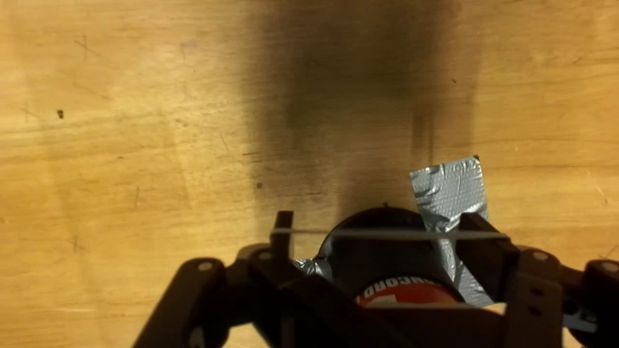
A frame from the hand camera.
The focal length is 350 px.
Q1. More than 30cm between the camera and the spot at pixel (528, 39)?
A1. no

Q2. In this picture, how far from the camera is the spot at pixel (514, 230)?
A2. 26.1cm or so.

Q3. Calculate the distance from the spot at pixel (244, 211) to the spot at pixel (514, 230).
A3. Around 19.9cm.

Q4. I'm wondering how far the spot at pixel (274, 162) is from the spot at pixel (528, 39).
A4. 17.9cm

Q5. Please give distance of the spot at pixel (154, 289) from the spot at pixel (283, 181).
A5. I'd say 14.1cm.

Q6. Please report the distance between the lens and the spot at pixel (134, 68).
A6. Somewhere near 23.0cm.

